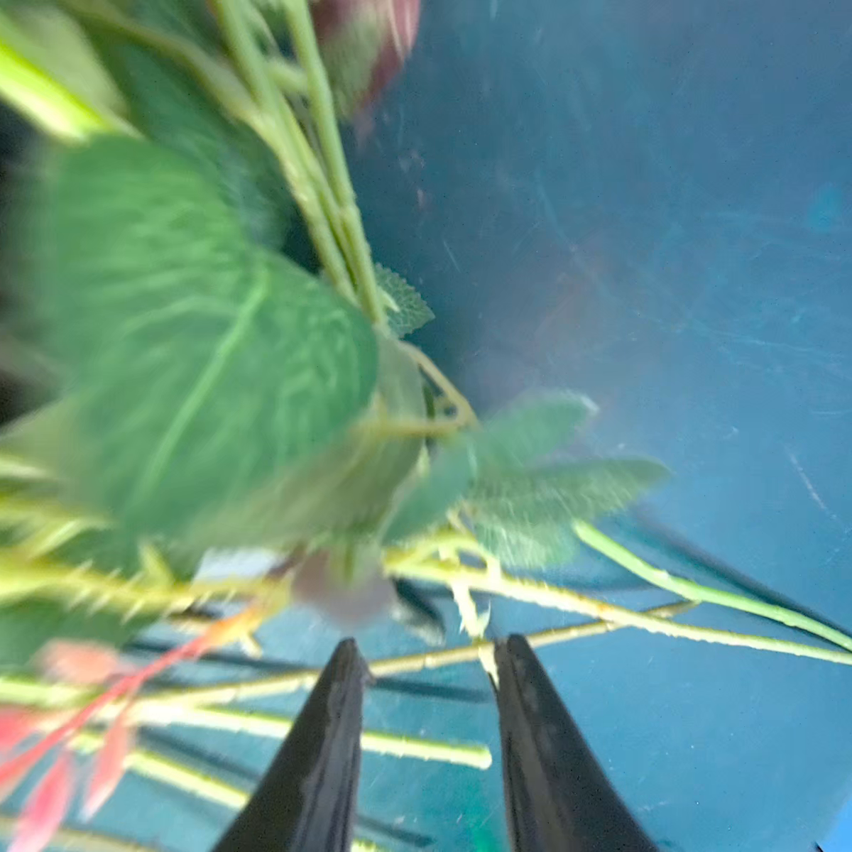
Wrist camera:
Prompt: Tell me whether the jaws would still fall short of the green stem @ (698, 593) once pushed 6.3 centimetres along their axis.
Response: yes

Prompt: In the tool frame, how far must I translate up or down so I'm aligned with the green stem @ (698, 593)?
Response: down: 7.1 centimetres

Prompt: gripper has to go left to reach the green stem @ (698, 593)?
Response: no

